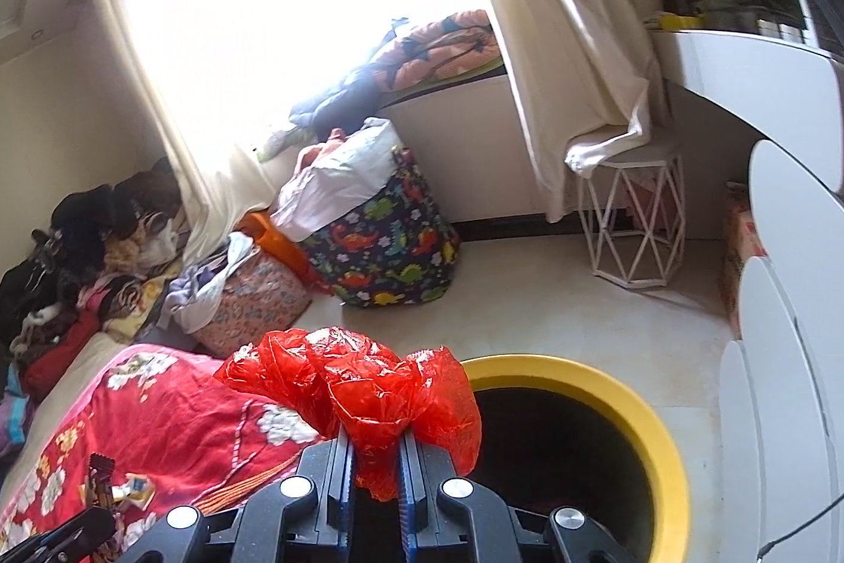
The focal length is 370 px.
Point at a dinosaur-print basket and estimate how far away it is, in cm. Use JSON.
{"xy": [393, 250], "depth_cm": 115.9}
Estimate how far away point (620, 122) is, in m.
0.739
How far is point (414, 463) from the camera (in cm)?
8.6
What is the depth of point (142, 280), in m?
1.567
